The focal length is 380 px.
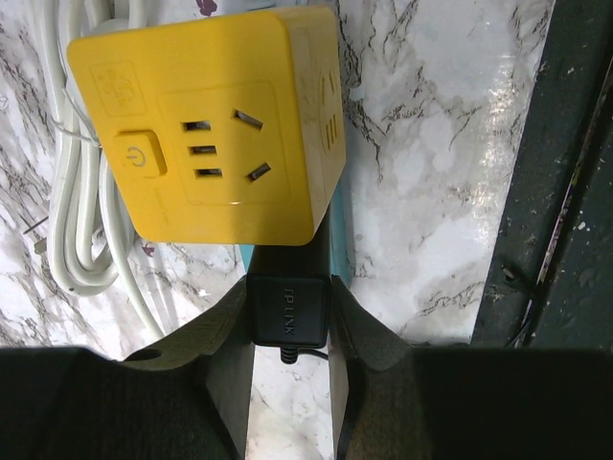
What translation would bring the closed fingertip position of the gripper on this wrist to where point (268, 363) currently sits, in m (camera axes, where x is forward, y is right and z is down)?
(0.134, -0.024, 0.078)

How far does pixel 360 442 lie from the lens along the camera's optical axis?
6.5 centimetres

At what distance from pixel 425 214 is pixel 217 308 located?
0.126 m

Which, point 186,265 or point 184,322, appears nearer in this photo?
point 186,265

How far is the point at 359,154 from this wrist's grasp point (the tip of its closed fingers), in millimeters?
74

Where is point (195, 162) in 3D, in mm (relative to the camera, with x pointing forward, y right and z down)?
(99, -30, -19)

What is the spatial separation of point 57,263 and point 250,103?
0.167m

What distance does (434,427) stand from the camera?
0.103ft

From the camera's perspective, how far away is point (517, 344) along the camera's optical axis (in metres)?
0.233

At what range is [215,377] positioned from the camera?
0.077m

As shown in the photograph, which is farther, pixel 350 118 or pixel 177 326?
pixel 177 326

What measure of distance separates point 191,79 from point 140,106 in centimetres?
1.7

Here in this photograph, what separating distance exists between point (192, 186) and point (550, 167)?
0.539ft

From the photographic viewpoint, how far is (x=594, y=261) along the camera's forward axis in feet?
0.616

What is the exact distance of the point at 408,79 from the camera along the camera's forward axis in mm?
162

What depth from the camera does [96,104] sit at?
97 mm

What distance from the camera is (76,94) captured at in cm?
16.1

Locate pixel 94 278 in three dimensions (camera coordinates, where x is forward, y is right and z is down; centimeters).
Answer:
(21.9, -12.6, 2.6)

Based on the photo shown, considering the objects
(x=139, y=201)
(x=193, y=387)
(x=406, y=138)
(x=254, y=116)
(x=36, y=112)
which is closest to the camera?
(x=193, y=387)

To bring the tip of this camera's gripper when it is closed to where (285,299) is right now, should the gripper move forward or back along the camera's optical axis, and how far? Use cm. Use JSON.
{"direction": "back", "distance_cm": 2.6}

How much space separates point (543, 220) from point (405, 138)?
0.280 feet

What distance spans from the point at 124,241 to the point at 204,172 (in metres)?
0.139

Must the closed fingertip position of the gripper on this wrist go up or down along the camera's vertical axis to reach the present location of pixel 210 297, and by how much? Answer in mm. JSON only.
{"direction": "down", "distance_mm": 25}

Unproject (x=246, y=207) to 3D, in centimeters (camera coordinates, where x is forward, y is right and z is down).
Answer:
(10.3, -1.7, -0.7)

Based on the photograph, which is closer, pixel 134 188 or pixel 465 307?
pixel 134 188

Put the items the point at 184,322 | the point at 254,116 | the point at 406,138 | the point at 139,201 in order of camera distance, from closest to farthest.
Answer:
the point at 254,116, the point at 139,201, the point at 406,138, the point at 184,322

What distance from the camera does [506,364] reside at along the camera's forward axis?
3.3cm
